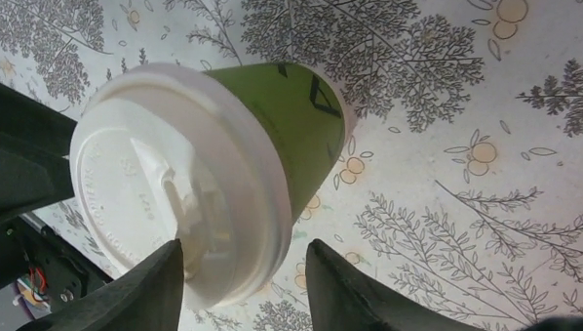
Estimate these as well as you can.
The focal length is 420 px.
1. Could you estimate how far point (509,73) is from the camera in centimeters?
Looks like 18.7 cm.
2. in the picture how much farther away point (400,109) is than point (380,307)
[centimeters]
Approximately 12.7 cm.
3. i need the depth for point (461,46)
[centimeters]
Around 19.2 cm.
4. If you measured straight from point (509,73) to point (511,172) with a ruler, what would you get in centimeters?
Roughly 4.4 cm.
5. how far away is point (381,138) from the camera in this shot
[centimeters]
Its depth is about 22.0 cm.
